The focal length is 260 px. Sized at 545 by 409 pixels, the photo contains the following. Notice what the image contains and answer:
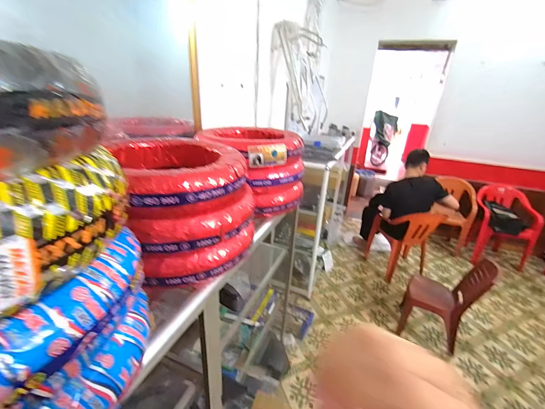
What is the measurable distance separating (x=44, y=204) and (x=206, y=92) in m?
1.025

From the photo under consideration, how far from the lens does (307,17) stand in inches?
82.56

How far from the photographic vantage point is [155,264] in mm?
614

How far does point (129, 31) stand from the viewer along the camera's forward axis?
1297 millimetres

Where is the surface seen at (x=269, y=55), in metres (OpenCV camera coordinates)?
(-0.020, -0.934, 1.638)

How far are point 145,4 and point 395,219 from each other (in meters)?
2.280

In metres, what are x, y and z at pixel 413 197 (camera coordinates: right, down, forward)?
(1.148, -0.055, 2.118)

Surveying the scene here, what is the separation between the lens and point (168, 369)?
1.063 metres

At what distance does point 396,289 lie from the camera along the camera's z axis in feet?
7.835

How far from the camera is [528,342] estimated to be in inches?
74.67

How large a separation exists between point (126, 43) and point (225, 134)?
2.441ft

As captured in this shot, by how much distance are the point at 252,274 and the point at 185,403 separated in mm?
1381

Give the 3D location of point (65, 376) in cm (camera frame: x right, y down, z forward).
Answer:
(-22.3, 18.6, 28.1)

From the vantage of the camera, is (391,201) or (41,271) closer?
(41,271)

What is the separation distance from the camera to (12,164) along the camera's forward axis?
232 millimetres

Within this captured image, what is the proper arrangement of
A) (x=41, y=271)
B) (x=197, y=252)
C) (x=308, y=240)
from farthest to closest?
(x=308, y=240) → (x=197, y=252) → (x=41, y=271)

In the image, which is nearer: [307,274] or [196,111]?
[196,111]

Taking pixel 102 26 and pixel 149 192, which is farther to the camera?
pixel 102 26

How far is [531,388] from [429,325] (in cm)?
59.8

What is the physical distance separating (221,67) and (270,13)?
657mm

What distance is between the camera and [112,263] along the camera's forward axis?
13.96 inches

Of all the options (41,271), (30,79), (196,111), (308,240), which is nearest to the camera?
(30,79)

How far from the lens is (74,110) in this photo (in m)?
0.277
